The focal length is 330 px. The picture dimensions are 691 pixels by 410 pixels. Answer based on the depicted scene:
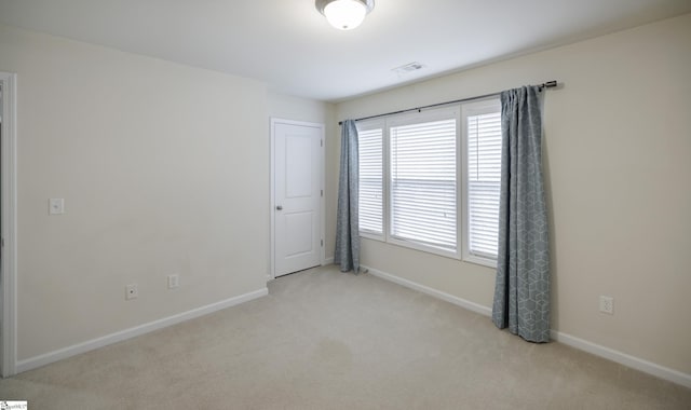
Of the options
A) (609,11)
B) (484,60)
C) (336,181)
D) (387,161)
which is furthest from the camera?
(336,181)

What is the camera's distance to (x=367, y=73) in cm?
343

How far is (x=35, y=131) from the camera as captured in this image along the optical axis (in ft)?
7.89

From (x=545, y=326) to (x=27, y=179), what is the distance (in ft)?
13.7

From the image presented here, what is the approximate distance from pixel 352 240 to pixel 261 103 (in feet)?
7.04

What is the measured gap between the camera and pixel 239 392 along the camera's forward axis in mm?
2141

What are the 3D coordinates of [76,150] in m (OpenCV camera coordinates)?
(-2.12, -0.43, 2.59)

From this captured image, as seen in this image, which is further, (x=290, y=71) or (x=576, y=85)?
(x=290, y=71)

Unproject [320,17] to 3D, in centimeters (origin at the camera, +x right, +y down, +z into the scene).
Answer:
(-17, -126, 221)

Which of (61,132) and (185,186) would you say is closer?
(61,132)

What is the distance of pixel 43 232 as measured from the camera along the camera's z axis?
2471mm

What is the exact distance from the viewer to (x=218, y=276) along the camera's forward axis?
11.3ft

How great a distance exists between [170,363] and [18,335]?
1.07m

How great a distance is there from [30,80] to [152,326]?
7.12 ft

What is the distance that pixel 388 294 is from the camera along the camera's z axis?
12.6ft

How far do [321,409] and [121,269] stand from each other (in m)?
2.10

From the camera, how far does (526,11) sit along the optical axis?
2117 millimetres

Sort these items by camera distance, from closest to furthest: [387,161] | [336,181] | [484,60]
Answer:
[484,60] < [387,161] < [336,181]

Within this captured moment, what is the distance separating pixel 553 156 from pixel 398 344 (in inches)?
80.1

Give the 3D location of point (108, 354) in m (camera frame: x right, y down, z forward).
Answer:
(-1.87, 1.18, 2.59)

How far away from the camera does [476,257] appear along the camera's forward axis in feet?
11.0

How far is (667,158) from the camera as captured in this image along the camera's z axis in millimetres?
2250
